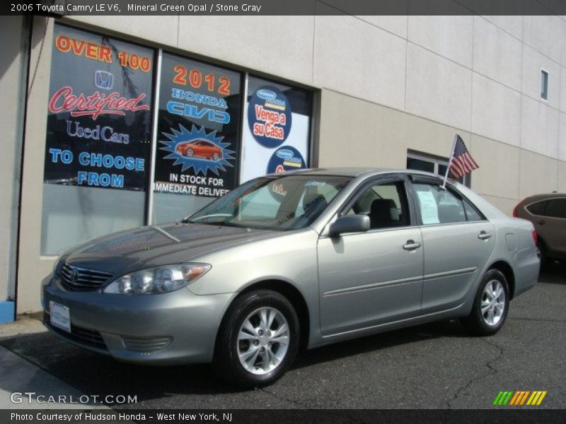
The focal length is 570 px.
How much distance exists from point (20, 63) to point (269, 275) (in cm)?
413

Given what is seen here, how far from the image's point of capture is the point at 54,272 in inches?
171

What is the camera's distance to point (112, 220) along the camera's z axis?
23.7ft

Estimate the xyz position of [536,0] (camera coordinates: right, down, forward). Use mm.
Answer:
(7044, -5885, 15953)

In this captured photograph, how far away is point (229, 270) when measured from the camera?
376 centimetres

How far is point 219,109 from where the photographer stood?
333 inches

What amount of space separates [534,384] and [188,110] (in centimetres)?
560

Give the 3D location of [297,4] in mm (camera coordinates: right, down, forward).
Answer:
(235, -3364, 9305)

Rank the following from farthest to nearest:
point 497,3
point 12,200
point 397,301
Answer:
point 497,3 > point 12,200 > point 397,301

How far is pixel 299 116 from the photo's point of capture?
968cm

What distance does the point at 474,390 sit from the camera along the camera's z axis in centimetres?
421

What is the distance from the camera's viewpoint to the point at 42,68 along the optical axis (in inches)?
251

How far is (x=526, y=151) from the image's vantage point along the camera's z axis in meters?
15.6

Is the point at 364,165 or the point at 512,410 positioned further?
the point at 364,165

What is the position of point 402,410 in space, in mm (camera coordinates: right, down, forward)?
(790, 1308, 3785)

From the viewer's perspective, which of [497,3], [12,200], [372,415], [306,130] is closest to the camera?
[372,415]

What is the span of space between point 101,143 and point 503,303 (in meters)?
4.97

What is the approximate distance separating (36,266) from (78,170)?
1241 mm

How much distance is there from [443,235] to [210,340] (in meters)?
2.55

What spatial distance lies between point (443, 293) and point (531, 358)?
93 cm

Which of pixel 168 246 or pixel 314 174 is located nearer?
pixel 168 246

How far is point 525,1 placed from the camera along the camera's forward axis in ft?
50.5
